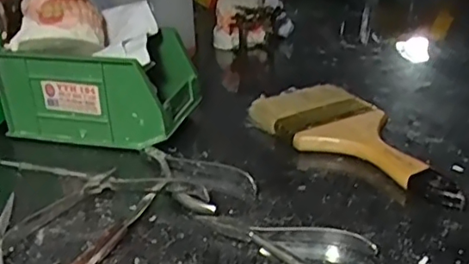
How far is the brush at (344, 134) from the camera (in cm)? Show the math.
Edge pixels: (248, 113), (464, 195)
Physical size across the line of sight ≈ 20.2 cm
Size in pixels = √((464 - 248)² + (195 - 113)²) = 231 px
Focal length ≈ 570 px
Depth = focal length · physical size / size in pixels = 570 · 20.2 / 231 = 49.8 cm
